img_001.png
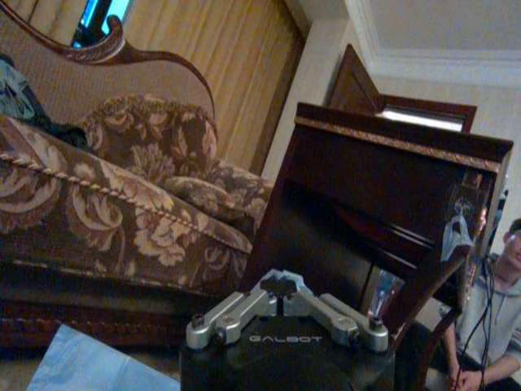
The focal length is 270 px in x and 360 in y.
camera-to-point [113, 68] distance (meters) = 1.48
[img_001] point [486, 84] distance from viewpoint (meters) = 2.61
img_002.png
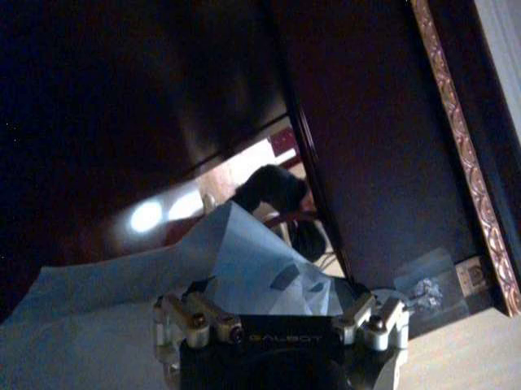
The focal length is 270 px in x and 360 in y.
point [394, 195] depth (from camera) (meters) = 0.30
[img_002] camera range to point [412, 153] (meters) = 0.31
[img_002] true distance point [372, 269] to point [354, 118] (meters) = 0.14
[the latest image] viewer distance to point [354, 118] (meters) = 0.32
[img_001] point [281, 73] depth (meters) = 3.40
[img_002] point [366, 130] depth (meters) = 0.32
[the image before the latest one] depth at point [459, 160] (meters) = 0.50
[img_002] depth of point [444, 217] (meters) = 0.28
